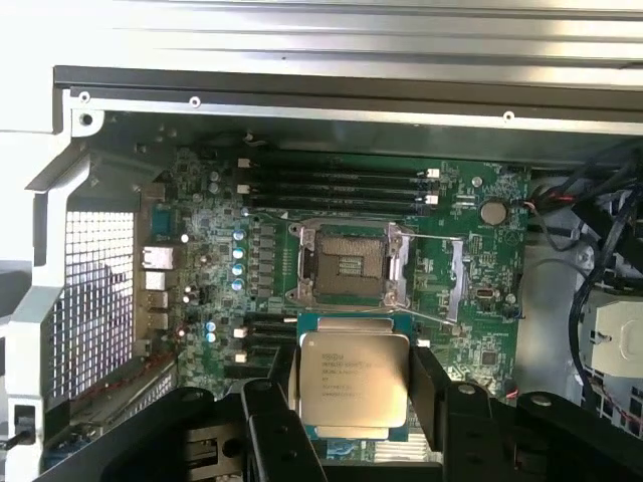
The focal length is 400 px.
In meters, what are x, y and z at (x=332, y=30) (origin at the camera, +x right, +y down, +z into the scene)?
(0.005, -0.093, 0.170)

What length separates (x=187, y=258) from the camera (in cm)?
33.4

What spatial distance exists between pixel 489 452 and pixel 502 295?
0.910 feet

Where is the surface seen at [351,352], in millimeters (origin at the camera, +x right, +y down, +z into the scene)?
(11, 39, 142)

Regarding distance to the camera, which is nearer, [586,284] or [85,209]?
[85,209]

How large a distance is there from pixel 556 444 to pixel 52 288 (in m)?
0.22

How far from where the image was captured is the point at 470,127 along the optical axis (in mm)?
177

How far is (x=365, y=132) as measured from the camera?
248 millimetres

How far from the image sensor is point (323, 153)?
0.33 m

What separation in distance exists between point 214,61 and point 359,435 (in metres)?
0.16

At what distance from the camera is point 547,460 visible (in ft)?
0.30

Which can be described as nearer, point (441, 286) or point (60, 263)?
point (60, 263)

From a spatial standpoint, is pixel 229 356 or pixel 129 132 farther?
pixel 229 356

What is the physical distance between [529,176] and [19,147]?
342 millimetres

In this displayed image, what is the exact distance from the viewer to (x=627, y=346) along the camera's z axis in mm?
243

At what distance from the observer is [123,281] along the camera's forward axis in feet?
0.93

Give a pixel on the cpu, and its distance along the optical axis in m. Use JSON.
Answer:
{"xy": [353, 379], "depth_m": 0.142}

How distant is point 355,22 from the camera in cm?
16.9
